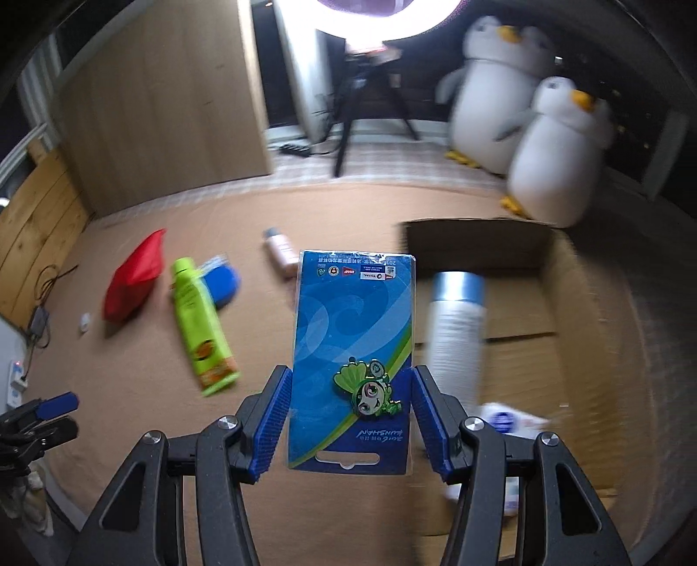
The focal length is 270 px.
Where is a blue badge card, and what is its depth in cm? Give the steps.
Pixel: (353, 340)
Endpoints: (292, 360), (411, 365)
Size in the image = sqrt((411 - 292)^2 + (365 - 360)^2) = 119 px
Real size: about 5.3 cm
Depth = focal length * real size / size in the image = 270 * 5.3 / 119 = 12.0 cm
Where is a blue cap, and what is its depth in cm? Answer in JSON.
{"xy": [459, 288], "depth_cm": 21.7}
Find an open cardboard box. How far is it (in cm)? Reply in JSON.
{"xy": [562, 304], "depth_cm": 19.7}
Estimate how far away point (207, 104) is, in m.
0.304
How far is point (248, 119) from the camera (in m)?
0.330
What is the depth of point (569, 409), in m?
0.167
